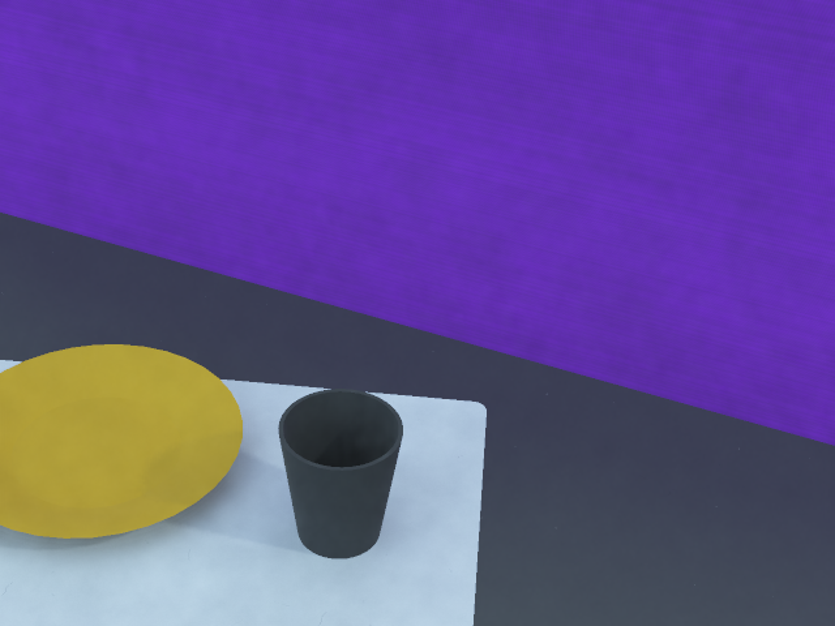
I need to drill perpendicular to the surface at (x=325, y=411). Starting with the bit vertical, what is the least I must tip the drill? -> about 82 deg
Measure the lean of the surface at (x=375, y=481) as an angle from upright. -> about 8 deg
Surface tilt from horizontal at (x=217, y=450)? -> about 21 deg
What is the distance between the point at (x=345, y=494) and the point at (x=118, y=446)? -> about 21 centimeters
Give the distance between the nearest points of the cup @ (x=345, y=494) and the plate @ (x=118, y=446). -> about 5 centimeters
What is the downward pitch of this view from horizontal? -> about 36 deg
